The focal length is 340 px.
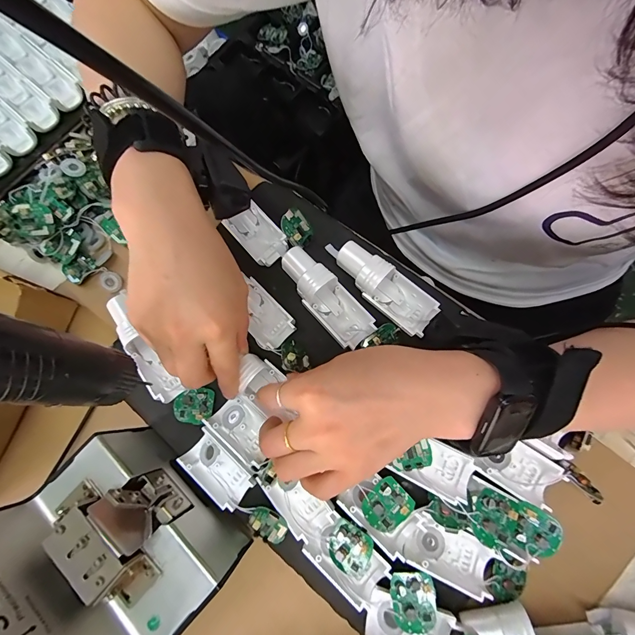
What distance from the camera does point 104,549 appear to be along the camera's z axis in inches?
7.51

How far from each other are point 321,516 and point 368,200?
1.271 feet

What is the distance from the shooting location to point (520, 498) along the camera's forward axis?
24.4 centimetres

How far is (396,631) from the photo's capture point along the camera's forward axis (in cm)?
23.5

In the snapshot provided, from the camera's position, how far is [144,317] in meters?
0.209

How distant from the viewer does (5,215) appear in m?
0.324

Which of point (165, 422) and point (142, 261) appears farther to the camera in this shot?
point (165, 422)

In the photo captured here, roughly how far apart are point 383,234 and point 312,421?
0.335m

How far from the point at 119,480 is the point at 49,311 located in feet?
0.582

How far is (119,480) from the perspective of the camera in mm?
220

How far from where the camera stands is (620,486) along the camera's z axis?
267 millimetres

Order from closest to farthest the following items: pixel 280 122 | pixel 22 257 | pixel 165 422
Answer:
pixel 165 422, pixel 22 257, pixel 280 122

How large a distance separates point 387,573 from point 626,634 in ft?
0.494

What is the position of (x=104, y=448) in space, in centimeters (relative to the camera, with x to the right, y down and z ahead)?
(-14.0, 8.6, 22.6)

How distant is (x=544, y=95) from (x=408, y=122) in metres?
0.087

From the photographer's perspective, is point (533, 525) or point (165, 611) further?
point (533, 525)

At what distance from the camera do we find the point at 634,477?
26.6 cm

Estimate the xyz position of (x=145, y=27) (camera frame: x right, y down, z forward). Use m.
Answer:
(-0.130, -0.218, 0.259)

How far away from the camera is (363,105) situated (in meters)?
0.290

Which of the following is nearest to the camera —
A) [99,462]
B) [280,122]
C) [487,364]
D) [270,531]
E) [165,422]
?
[487,364]

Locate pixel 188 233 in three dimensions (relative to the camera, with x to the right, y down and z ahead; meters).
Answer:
(-0.078, -0.051, 0.210)

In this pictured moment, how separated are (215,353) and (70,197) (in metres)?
0.244
